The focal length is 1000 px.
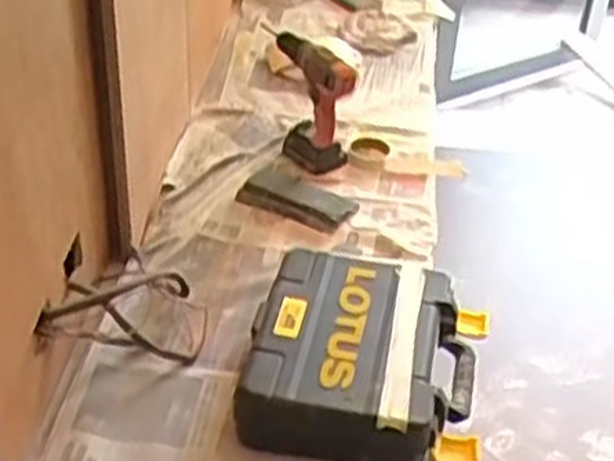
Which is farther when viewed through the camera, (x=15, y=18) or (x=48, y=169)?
(x=48, y=169)

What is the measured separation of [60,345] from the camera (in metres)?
1.308

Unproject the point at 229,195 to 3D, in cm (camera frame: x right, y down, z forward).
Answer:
(-13.1, -6.0, 170.6)

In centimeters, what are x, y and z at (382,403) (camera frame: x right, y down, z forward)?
(9.3, 21.2, 122.5)

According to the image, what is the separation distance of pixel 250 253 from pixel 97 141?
1.044 ft

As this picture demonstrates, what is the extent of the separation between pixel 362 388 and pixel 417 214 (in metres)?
0.507

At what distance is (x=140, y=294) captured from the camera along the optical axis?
1.426 m

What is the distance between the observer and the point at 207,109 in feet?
6.330

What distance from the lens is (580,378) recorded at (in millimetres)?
2390

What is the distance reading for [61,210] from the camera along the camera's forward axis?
1.318 m

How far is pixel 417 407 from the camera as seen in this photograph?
122.2 centimetres

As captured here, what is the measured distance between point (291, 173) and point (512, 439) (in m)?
0.895

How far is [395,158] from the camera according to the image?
1.819m

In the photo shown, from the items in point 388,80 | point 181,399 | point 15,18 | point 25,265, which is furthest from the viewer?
point 388,80

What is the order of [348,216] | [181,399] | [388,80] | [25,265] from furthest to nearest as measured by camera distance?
[388,80]
[348,216]
[181,399]
[25,265]

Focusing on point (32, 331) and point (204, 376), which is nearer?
point (32, 331)

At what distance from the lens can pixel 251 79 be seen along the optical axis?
208.0 centimetres

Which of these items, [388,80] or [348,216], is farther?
[388,80]

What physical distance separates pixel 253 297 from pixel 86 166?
12.16 inches

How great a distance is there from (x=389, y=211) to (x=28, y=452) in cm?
74.9

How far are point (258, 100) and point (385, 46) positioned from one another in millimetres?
328

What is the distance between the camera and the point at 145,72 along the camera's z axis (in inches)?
63.26

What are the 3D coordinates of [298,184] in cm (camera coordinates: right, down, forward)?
(-1.4, -8.0, 173.6)
